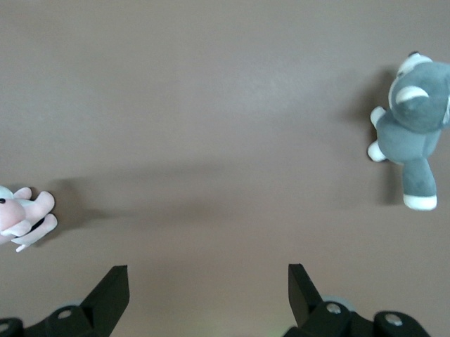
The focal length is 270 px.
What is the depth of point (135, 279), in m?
0.646
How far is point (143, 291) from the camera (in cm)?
65.1
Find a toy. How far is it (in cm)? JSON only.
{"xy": [22, 214], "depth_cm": 51.4}
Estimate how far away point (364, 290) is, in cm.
63.0
